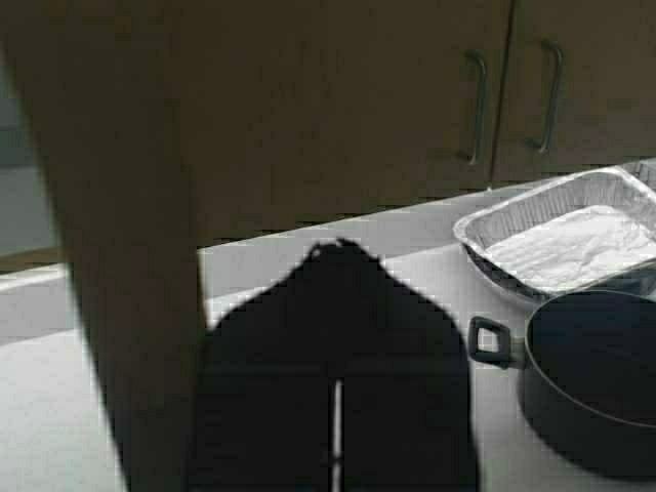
Estimate the camera's range to the spot at pixel [88, 382]. Measure in inches. 31.4
